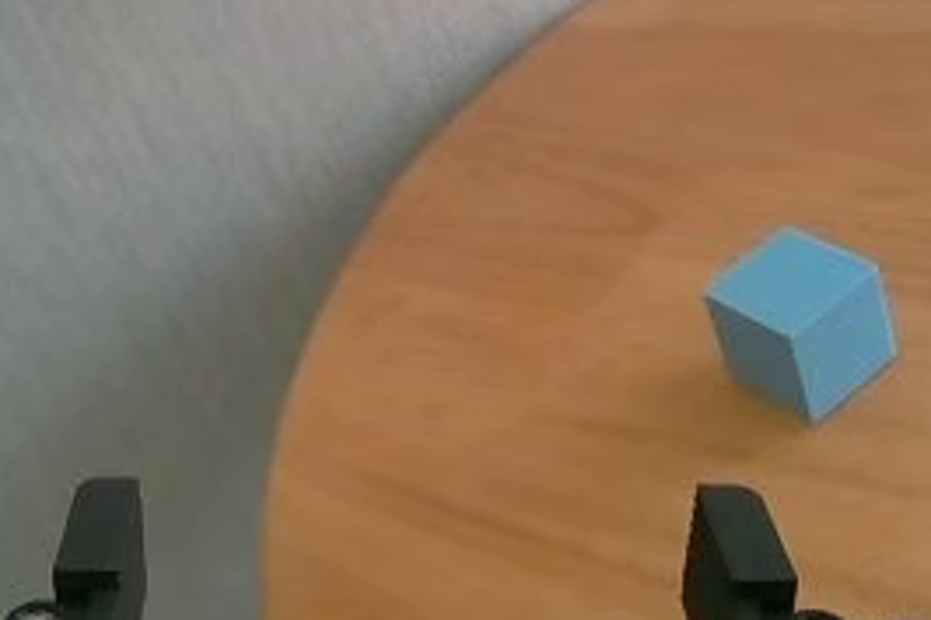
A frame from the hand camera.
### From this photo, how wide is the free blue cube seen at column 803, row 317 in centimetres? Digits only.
4.5

